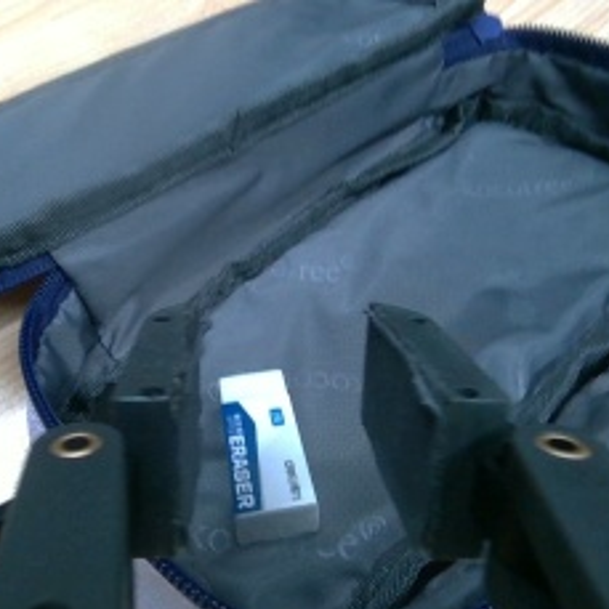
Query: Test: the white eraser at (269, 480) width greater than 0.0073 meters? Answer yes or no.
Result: Yes
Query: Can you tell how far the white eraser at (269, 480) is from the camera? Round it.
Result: Along the camera's viewing axis, the white eraser at (269, 480) is 0.13 meters out.
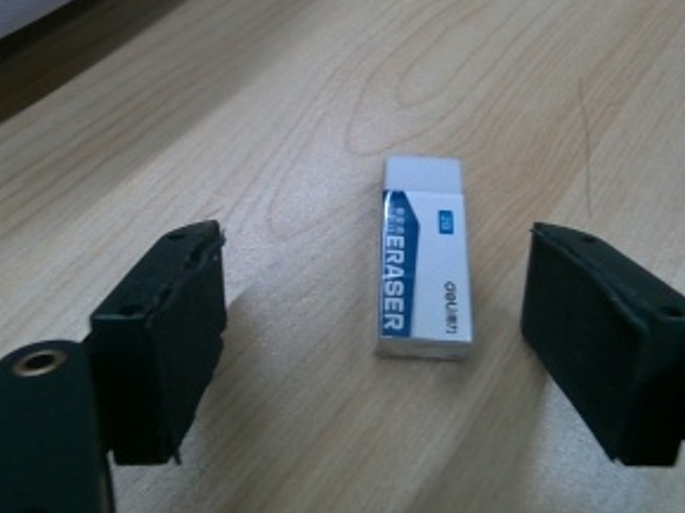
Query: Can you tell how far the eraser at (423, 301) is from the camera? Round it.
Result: Along the camera's viewing axis, the eraser at (423, 301) is 0.10 meters out.
